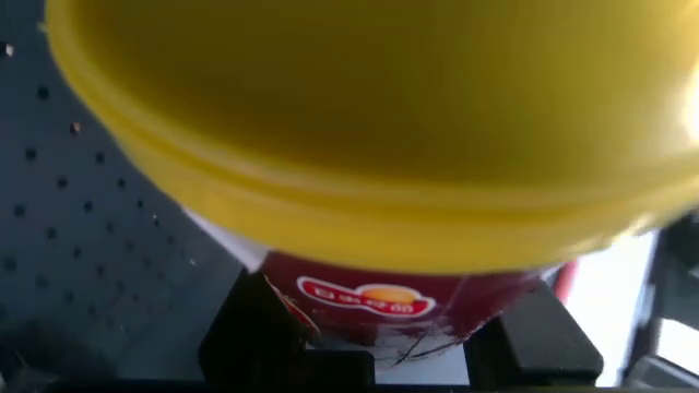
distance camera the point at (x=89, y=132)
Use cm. Close to 21.7 centimetres.
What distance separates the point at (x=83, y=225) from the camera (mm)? Estimated at 234 millimetres.
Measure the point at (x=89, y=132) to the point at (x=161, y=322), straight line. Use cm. About 17.8 centimetres, straight-line.
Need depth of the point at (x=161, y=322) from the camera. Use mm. I'd estimate 313 millimetres.
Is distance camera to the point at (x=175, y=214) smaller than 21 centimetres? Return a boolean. false
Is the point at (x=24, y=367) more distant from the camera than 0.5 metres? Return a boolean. false
